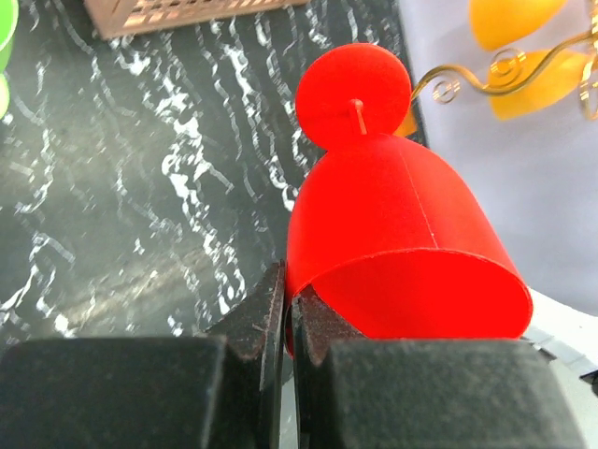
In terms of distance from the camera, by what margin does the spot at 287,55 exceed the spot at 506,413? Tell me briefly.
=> I'd say 488 mm.
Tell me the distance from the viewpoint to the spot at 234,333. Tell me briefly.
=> That's 78 mm.
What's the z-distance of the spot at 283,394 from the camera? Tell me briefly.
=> Depth: 505 mm.
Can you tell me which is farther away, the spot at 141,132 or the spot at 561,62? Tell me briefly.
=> The spot at 561,62 sits farther back.
